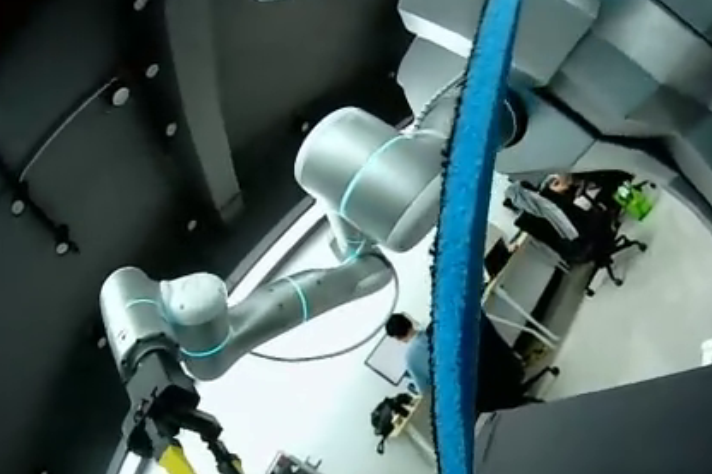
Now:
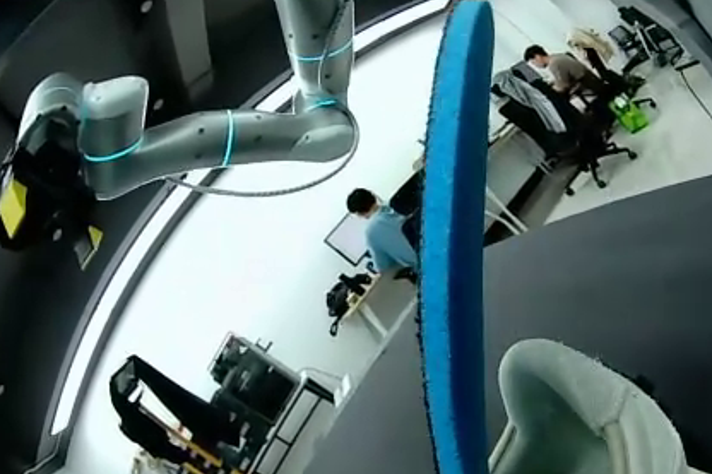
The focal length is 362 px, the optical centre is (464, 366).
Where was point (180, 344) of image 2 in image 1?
hidden
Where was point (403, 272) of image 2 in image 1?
hidden
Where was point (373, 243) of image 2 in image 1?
[413, 367]
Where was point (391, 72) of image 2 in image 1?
hidden
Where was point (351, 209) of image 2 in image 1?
[390, 333]
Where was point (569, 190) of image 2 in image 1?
[588, 291]
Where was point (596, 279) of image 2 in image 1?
[610, 465]
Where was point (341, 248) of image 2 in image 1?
[381, 370]
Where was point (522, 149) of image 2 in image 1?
[541, 252]
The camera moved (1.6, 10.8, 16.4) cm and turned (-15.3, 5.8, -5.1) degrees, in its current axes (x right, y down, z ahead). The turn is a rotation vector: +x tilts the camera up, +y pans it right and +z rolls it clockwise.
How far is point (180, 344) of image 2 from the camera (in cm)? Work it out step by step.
In image 1: hidden, so can't triangulate
Depth by eye ≈ 228.6 cm
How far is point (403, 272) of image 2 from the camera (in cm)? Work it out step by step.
In image 1: hidden, so can't triangulate
Depth by eye ≈ 238.0 cm
